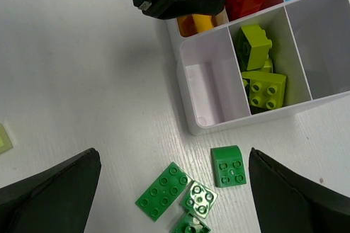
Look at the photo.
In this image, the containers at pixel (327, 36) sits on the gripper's right.
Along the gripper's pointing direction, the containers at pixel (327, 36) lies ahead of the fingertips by 159mm.
